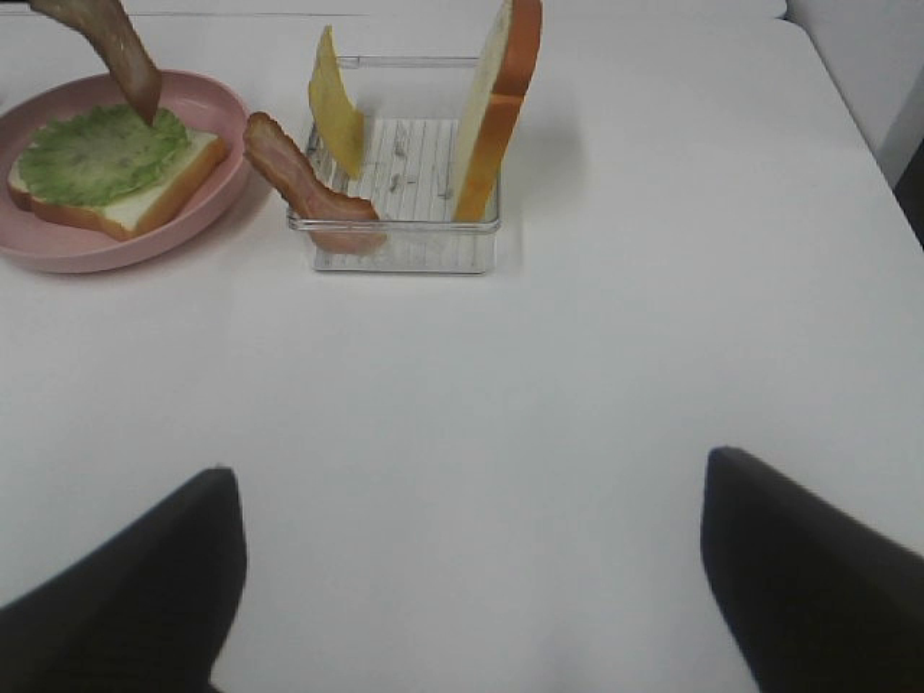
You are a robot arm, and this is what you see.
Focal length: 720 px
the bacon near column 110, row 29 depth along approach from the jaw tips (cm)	37.6
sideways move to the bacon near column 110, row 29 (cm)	left by 20.4
